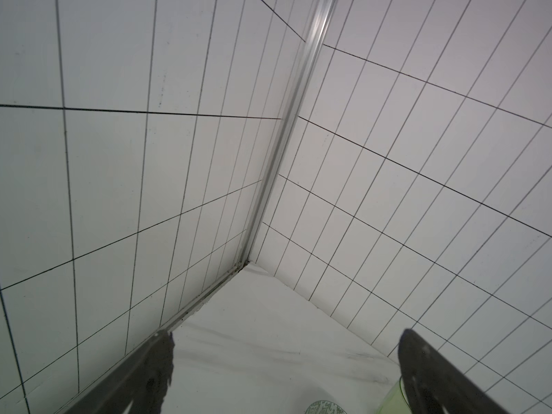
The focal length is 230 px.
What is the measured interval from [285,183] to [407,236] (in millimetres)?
335

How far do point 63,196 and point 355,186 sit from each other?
1.772ft

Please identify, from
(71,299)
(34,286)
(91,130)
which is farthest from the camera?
(71,299)

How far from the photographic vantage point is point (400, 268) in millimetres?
587

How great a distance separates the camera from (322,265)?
681mm

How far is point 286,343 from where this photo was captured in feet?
1.831

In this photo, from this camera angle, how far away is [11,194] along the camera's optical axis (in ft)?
0.668

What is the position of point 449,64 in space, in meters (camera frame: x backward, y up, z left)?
(-0.442, 0.256, -0.333)

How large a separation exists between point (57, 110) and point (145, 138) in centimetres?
9.0

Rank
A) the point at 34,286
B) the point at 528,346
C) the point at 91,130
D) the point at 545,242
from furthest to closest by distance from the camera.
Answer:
the point at 528,346 > the point at 545,242 > the point at 34,286 > the point at 91,130

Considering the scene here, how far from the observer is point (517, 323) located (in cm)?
50.8

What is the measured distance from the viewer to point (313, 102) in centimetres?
57.1

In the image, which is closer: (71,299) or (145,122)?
(145,122)

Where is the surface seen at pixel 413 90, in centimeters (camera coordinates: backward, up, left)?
(-47.8, 22.5, -28.5)

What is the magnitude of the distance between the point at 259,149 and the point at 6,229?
1.427 feet

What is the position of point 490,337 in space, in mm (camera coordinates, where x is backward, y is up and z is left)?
(-540, -289, -508)

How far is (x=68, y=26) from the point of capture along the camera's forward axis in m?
0.186

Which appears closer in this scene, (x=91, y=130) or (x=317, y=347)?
(x=91, y=130)

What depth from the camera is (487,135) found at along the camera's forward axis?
445 mm

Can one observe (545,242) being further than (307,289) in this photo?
No

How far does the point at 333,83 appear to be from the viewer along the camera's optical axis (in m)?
0.540

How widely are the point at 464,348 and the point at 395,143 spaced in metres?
0.513

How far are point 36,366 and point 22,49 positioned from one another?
0.351 meters
